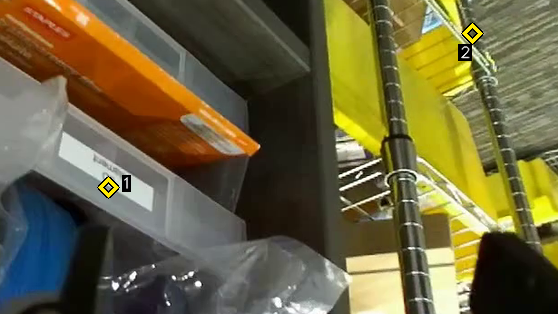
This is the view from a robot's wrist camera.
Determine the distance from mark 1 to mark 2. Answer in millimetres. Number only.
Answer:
948
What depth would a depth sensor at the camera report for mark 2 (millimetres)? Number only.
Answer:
1214
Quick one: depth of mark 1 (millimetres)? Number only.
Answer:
400
